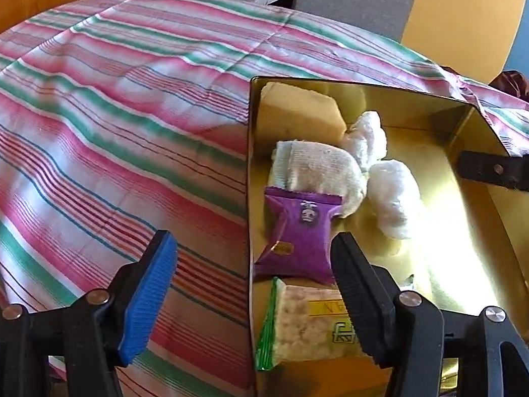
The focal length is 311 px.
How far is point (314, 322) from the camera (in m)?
0.157
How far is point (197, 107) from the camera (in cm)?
32.8
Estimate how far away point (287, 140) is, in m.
0.267
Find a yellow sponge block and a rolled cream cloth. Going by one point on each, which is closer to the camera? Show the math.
Yellow sponge block: at (300, 109), depth ≈ 26.1 cm
Rolled cream cloth: at (318, 172), depth ≈ 22.6 cm
Depths: 22.6 < 26.1
Answer: rolled cream cloth
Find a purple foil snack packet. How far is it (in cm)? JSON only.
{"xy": [298, 237], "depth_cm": 19.4}
